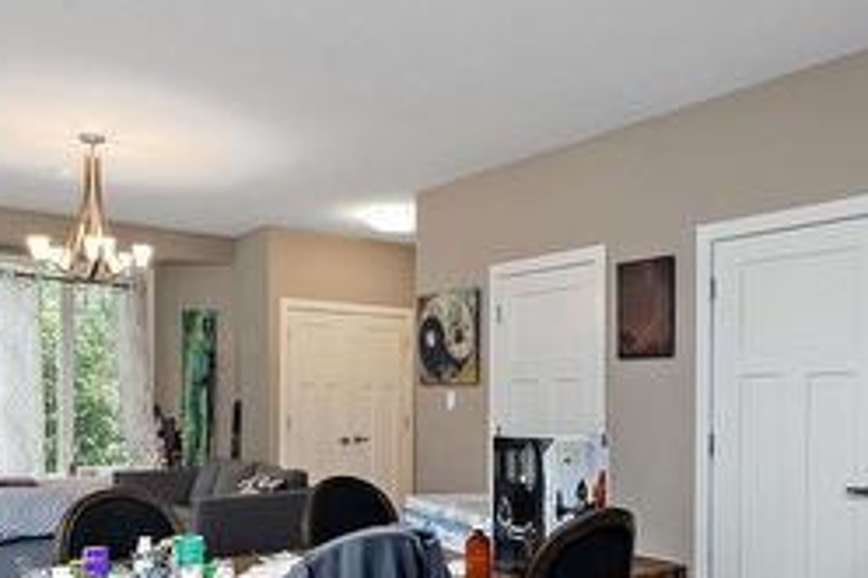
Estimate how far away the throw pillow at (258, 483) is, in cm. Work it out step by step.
Edge pixels: (236, 487), (285, 482)
True span ~ 28.2 cm
Span in pixels = sqrt((285 - 236)**2 + (487 - 482)**2) = 49 px
Focal length ~ 860 px
Depth = focal length * true span / span in pixels = 860 * 28.2 / 49 = 494.9 cm
